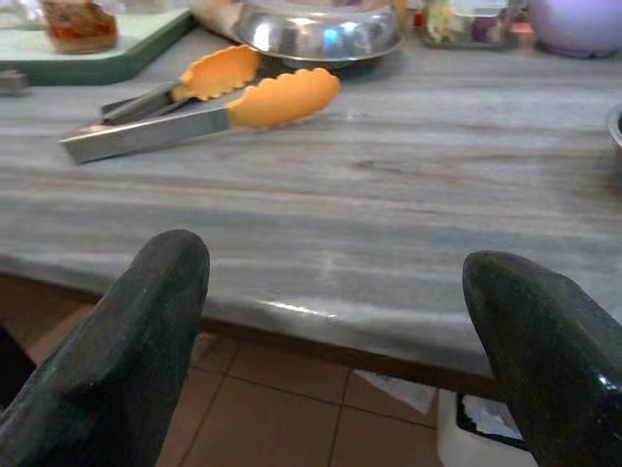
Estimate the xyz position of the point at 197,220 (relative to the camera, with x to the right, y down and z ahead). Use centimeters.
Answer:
(-6.0, -0.7, 20.2)

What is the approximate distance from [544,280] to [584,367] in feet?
0.066

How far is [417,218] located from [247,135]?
136 millimetres

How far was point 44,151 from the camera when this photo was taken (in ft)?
0.857

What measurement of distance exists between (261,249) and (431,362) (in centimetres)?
8.8

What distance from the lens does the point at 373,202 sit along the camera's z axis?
8.33 inches

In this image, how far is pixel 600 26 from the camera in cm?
39.0

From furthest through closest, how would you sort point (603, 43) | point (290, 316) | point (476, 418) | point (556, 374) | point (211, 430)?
point (211, 430) > point (476, 418) > point (603, 43) > point (290, 316) > point (556, 374)

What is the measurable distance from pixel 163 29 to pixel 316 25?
218 millimetres

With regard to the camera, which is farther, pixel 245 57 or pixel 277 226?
pixel 245 57

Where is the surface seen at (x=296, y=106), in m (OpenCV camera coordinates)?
(-0.013, -0.089, 0.273)

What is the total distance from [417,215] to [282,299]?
85mm

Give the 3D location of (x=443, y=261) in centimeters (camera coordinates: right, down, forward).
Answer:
(5.8, 1.2, 17.8)

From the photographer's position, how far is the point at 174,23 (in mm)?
483

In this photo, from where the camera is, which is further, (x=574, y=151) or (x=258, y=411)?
(x=258, y=411)

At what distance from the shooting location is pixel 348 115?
296 millimetres

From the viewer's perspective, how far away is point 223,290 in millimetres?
167

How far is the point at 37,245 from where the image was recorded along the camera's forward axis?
190mm

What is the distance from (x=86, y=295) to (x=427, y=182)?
18.6 cm

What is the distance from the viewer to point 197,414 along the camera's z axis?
0.846 m

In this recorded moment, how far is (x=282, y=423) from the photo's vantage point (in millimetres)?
833

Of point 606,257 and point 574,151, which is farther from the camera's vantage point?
point 574,151

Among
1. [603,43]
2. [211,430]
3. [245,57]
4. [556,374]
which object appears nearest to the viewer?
[556,374]
